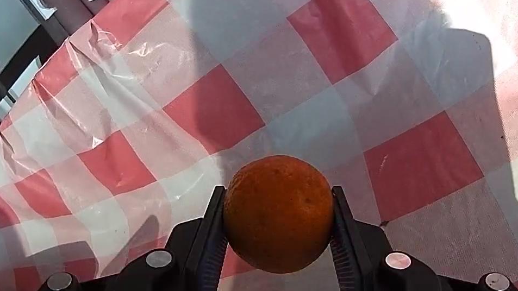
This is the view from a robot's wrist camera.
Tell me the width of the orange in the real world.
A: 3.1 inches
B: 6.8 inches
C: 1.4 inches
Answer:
C
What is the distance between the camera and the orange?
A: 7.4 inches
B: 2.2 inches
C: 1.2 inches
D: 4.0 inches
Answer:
D
